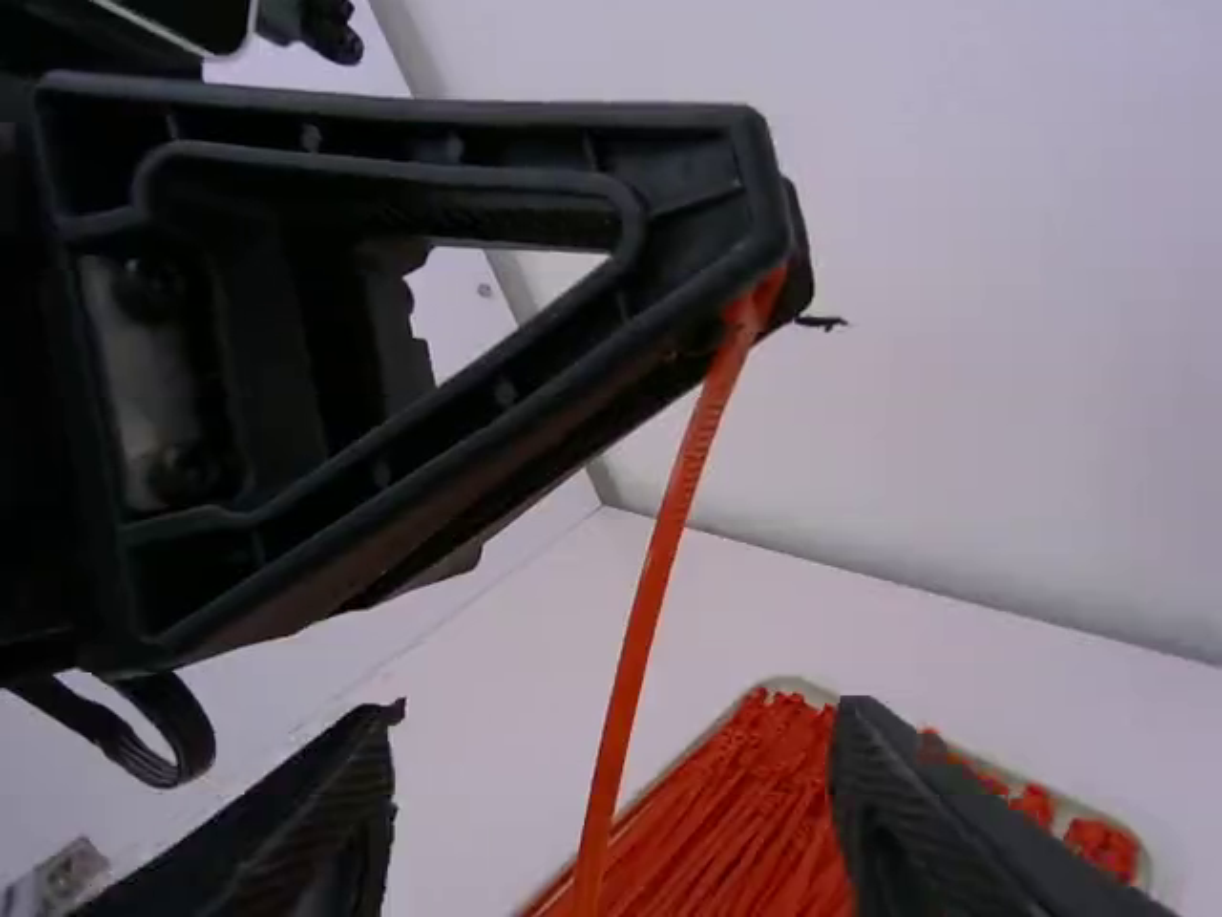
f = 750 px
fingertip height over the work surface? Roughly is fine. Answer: The drop is 320 mm.
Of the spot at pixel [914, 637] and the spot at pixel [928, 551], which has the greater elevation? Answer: The spot at pixel [928, 551] is higher.
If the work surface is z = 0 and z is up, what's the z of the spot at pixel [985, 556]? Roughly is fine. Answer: Its height is 29 mm.
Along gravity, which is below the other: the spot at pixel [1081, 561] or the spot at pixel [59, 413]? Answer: The spot at pixel [1081, 561] is lower.
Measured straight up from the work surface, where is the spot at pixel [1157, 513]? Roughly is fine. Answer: Its height is 87 mm.
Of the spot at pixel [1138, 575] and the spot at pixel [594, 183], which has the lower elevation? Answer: It's the spot at pixel [1138, 575].
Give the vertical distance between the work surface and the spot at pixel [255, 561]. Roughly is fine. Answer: It's 362 mm up.
